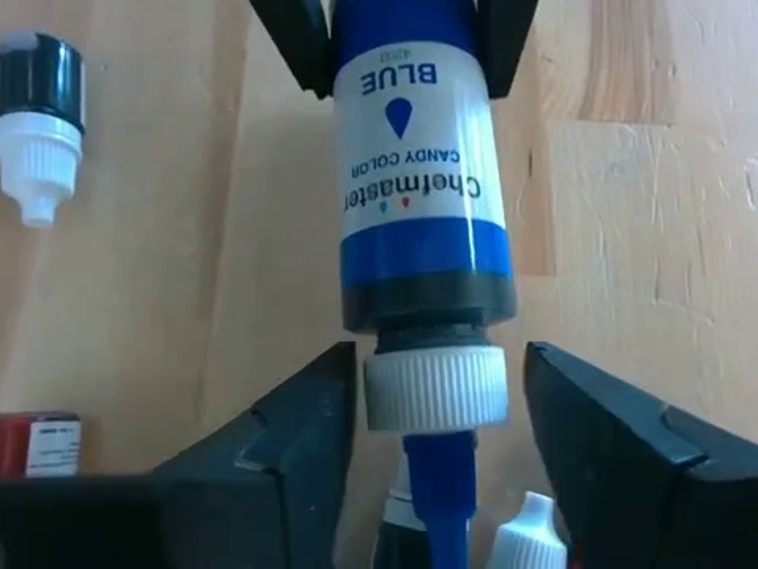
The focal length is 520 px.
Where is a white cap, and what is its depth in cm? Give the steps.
Position in the image: (38, 141)
Edges: (37, 114), (37, 226)
Size in the image = 226 - 114 = 112 px
True size: about 2.7 cm
Distance = focal length * true size / size in the image = 520 * 2.7 / 112 = 12.5 cm
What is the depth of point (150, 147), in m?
0.14
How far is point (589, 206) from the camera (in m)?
0.14
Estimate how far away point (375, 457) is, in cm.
11.9
